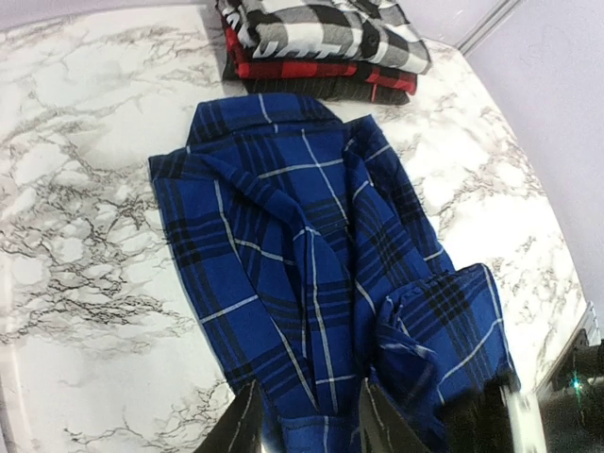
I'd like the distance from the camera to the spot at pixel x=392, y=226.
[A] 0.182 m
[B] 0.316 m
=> B
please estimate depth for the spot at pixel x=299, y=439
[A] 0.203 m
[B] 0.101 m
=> A
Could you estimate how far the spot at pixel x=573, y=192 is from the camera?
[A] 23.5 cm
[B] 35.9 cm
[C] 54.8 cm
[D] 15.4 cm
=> C
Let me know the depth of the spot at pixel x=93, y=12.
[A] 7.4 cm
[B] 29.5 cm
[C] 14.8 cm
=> B
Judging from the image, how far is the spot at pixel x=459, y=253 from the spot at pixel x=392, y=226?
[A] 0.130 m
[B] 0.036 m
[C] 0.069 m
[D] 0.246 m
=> A
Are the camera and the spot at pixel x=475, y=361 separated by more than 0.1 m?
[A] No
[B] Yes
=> B
